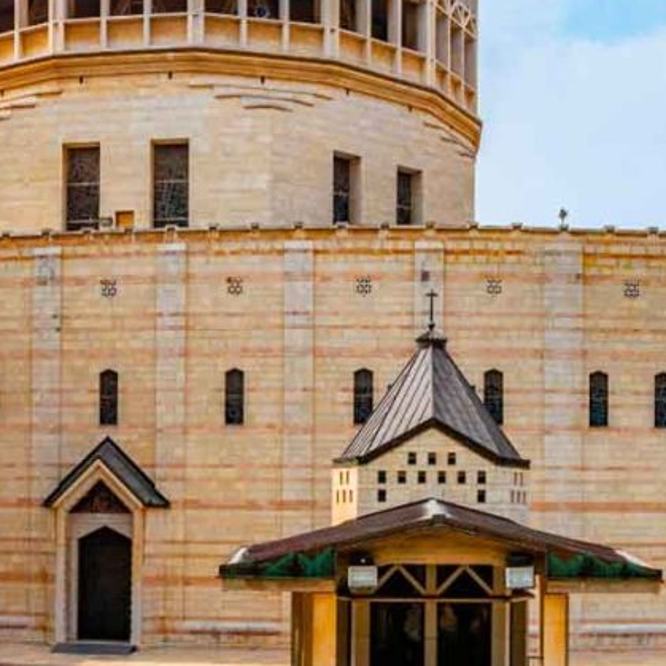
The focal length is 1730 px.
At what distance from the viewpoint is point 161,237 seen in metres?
43.9

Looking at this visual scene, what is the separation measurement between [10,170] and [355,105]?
9.97 m

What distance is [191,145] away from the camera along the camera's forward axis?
48364 mm

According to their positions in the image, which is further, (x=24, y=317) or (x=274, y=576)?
(x=24, y=317)

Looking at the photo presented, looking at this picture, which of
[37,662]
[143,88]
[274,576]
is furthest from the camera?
[143,88]

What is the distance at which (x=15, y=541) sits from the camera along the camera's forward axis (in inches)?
1755

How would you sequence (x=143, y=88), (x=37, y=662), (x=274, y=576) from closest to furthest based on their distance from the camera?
(x=274, y=576), (x=37, y=662), (x=143, y=88)

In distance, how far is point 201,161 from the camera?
48.3 metres

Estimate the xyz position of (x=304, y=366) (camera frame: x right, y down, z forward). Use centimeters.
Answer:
(-69, 81, 4298)

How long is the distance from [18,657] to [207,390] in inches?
302

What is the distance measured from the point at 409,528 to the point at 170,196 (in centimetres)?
2587

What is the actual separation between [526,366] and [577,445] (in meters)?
2.33

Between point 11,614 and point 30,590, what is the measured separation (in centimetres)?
76

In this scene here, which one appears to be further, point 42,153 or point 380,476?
point 42,153

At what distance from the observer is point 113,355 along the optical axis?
44.1m

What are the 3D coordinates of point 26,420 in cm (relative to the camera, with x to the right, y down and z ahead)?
(-770, 217, 4463)

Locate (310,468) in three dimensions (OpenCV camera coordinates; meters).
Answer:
(-0.53, 3.30, 42.95)

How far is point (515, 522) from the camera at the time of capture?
27.2 meters

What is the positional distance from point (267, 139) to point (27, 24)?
25.5ft

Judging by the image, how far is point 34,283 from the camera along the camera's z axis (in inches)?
1759

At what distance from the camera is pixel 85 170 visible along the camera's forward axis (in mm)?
49531

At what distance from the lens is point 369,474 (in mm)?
27737

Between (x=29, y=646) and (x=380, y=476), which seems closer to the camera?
(x=380, y=476)
